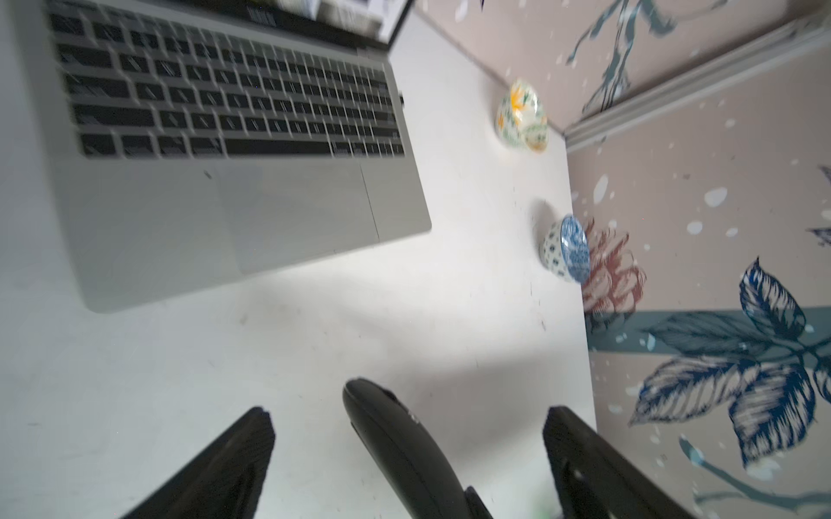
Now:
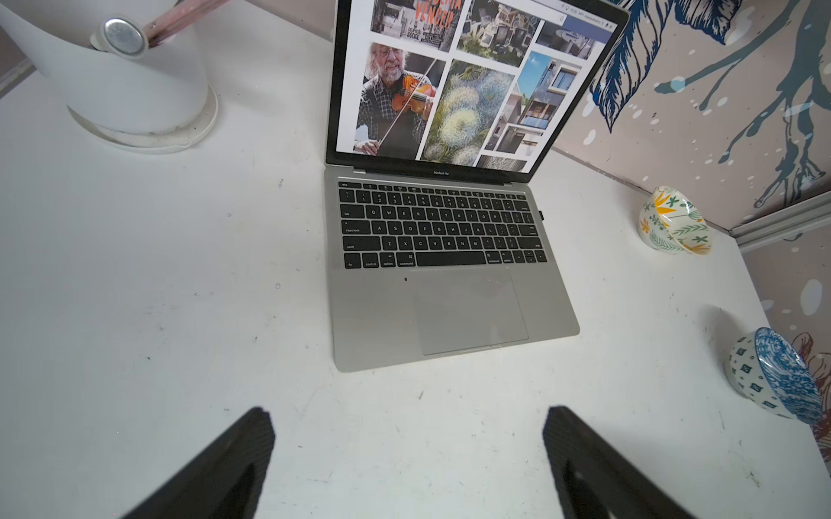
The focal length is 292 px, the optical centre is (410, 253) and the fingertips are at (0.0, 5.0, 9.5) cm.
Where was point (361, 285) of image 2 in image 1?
[123, 181]
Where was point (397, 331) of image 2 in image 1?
[198, 247]
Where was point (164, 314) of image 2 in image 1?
out of view
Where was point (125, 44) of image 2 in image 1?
out of view
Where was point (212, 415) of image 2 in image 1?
out of view
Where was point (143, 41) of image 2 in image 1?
out of view
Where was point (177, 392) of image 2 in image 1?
out of view
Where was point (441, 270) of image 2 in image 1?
[267, 162]
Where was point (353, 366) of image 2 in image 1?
[119, 302]
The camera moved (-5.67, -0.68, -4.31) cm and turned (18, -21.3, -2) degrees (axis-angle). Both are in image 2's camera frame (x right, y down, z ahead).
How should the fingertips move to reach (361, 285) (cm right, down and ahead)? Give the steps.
Match in image 1: (123, 181)
Lens distortion: small
Corrected for the turn = (123, 181) rotated by (-18, 21.3, 2) degrees = (290, 275)
Shift in x = 290 - 361 = -71 px
Pixels from centre = 290 - 410 = -120 px
Depth = (focal length × move right - pixels from centre × move ahead) / shift = (292 × (-5.67) - (-120) × (-4.31)) / (-71) = (-1655.64 - 517.2) / (-71) = -2172.84 / (-71) = 30.6 cm
Right of the camera ≈ -5.1 cm
Down from the camera ≈ 3.1 cm
Offset = (right, down, depth) - fingertips = (-5.1, 3.1, 30.6) - (0.0, 5.0, 9.5) = (-5.1, -1.9, 21.1) cm
Between the fingers? no
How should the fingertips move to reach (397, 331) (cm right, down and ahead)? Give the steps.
Match in image 1: (198, 247)
Lens distortion: small
Corrected for the turn = (198, 247) rotated by (-18, 21.3, 2) degrees = (328, 330)
Shift in x = 328 - 397 = -69 px
Pixels from centre = 328 - 410 = -82 px
Depth = (focal length × move right - pixels from centre × move ahead) / shift = (292 × (-5.67) - (-82) × (-4.31)) / (-69) = (-1655.64 - 353.42) / (-69) = -2009.06 / (-69) = 29.1 cm
Right of the camera ≈ -1.3 cm
Down from the camera ≈ 7.3 cm
Offset = (right, down, depth) - fingertips = (-1.3, 7.3, 29.1) - (0.0, 5.0, 9.5) = (-1.3, 2.3, 19.6) cm
Between the fingers? no
